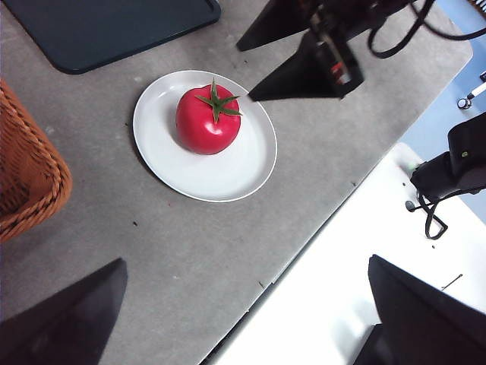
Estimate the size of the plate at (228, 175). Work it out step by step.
Actual size ~ 18.8 cm
Edge pixels: (151, 83), (257, 189)
Size in the image = sqrt((257 - 151)**2 + (189 - 83)**2) = 150 px
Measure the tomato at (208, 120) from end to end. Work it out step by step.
Actual size ~ 8.1 cm
Edge pixels: (208, 85), (208, 153)
Size in the image = 153 - 85 = 68 px
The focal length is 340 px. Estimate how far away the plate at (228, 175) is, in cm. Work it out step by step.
Depth = focal length * actual size / size in the image = 340 * 18.8 / 150 = 42.6 cm
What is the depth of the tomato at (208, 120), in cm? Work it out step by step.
Depth = focal length * actual size / size in the image = 340 * 8.1 / 68 = 40.5 cm
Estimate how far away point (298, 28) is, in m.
0.34
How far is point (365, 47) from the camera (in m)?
0.67
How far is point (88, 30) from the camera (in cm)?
43.6
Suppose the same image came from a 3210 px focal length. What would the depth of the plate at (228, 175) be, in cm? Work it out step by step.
Depth = focal length * actual size / size in the image = 3210 * 18.8 / 150 = 402.3 cm
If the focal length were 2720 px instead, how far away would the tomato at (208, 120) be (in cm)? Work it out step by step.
Depth = focal length * actual size / size in the image = 2720 * 8.1 / 68 = 324.0 cm
